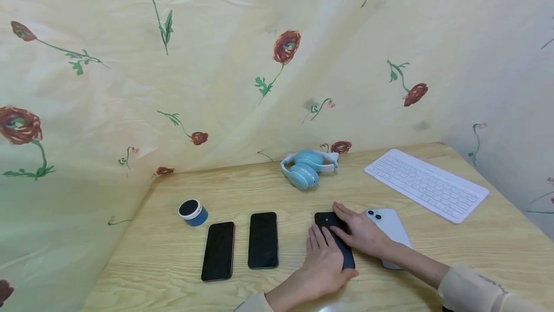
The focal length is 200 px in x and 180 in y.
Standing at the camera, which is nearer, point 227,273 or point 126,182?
point 227,273

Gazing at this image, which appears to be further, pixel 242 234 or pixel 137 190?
pixel 137 190

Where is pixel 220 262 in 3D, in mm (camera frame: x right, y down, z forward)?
(-116, 276, 480)

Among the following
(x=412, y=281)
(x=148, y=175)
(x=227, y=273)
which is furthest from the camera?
(x=148, y=175)

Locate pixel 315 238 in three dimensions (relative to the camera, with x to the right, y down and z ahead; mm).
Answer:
(104, 207, 465)

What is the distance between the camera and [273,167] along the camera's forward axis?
705mm

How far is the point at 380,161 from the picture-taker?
0.622 meters

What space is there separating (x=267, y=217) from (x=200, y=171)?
0.362 meters

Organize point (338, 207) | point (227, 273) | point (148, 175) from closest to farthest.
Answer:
point (227, 273), point (338, 207), point (148, 175)

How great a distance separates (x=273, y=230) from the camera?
1.659 feet

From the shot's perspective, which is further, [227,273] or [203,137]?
[203,137]

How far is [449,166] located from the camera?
560 mm

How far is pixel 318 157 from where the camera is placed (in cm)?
61.6

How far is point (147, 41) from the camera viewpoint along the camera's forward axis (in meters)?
0.417

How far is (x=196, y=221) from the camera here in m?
0.571

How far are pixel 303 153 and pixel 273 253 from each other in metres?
0.319

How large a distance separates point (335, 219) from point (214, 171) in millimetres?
462

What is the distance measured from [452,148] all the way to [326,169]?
40.1 centimetres

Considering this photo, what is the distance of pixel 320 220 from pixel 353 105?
1.148 ft

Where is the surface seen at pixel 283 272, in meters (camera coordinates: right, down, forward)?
(0.029, 0.282, 0.448)

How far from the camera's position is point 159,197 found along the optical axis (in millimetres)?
680

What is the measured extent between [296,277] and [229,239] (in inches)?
8.81

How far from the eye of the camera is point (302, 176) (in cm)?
56.2
